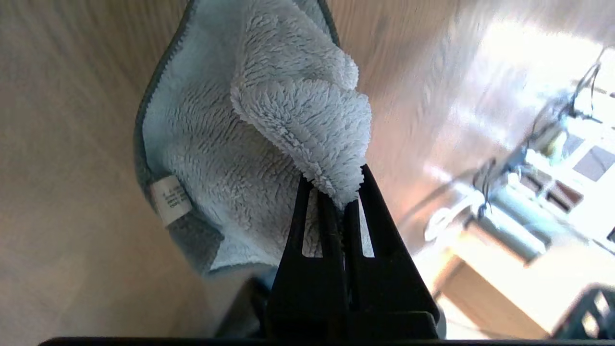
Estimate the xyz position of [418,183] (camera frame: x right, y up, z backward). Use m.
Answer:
(0.249, -0.016, -0.699)

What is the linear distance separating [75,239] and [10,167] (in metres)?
0.081

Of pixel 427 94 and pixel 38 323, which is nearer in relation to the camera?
pixel 38 323

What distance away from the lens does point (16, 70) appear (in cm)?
16.7

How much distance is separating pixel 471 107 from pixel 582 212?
3.204 ft

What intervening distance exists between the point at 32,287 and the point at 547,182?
158.9cm

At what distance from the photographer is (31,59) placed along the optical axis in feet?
0.553

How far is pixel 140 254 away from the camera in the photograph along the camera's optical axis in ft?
1.008

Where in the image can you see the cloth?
[250, 144]

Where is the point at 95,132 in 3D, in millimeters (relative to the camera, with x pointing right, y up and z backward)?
(-145, 30, -211)

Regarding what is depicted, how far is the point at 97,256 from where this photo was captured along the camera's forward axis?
0.274m

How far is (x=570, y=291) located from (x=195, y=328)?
1.428m

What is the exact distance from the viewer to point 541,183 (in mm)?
1292

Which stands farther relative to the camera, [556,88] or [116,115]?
[556,88]

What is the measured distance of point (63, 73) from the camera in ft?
0.593

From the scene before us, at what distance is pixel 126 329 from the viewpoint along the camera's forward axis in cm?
36.4

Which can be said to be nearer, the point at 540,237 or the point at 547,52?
the point at 547,52

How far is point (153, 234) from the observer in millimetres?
301
